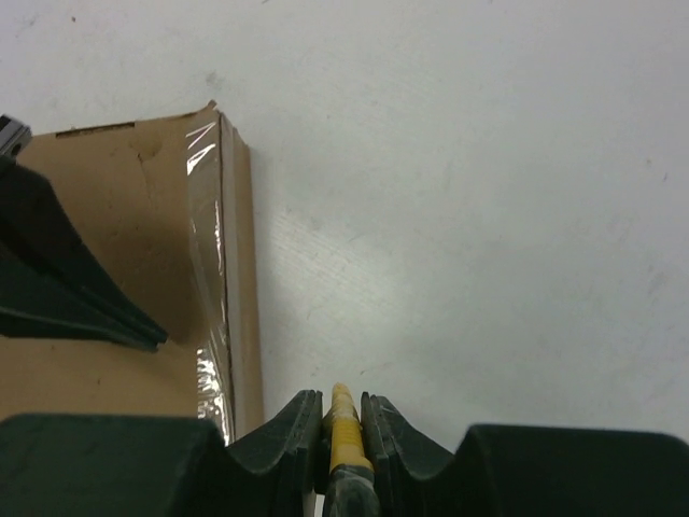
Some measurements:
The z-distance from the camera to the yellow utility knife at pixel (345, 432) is 4.4 inches.
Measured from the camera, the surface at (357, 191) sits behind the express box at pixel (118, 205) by 2.0 inches.
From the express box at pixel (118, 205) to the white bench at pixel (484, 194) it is 9.6 inches.
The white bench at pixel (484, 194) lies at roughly 11.9 inches from the camera.
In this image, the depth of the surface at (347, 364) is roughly 11.9 inches.
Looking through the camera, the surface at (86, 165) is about 10.4 inches away.
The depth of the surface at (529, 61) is 12.0 inches.
